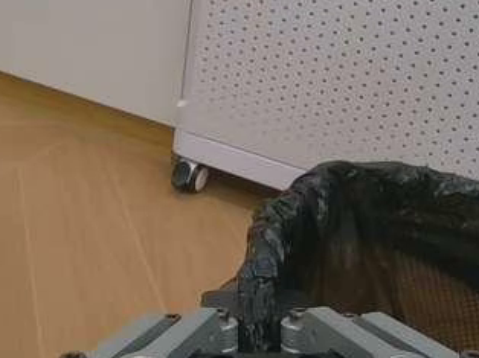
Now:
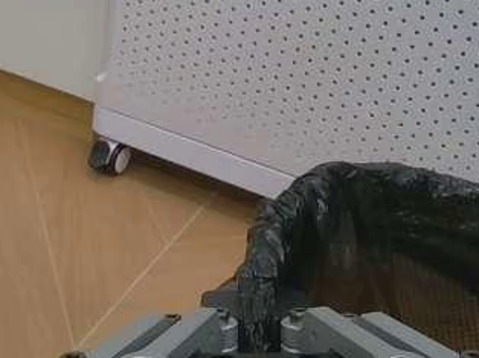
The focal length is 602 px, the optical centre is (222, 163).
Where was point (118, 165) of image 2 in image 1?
[197, 183]
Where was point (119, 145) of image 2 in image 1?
[199, 165]
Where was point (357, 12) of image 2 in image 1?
[423, 39]
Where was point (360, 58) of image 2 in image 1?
[426, 80]
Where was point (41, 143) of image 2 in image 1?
[125, 166]
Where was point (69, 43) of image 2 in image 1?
[150, 73]
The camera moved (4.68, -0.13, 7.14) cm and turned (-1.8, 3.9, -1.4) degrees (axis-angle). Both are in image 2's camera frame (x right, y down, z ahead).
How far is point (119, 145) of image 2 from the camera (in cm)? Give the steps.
Match in image 1: (199, 165)
Lens distortion: small
Corrected for the turn = (199, 165) rotated by (1.8, -3.9, 1.4) degrees = (158, 145)
Disparity in x = 158 - 119 = 39 px
Pixels from centre = 158 - 222 = -64 px
Depth = (focal length * move right - pixels from centre * move ahead) / disparity = (602 * 4.68 - (-64) * 7.14) / 39 = (2817.36 - (-456.96)) / 39 = 3274.32 / 39 = 84.0 cm
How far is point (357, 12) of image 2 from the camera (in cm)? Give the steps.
Match in image 1: (423, 39)
Lens distortion: small
Corrected for the turn = (423, 39) rotated by (1.8, -3.9, 1.4) degrees = (383, 26)
Disparity in x = 383 - 357 = 26 px
Pixels from centre = 383 - 222 = 161 px
Depth = (focal length * move right - pixels from centre * move ahead) / disparity = (602 * 4.68 - 161 * 7.14) / 26 = (2817.36 - 1149.54) / 26 = 1667.82 / 26 = 64.1 cm
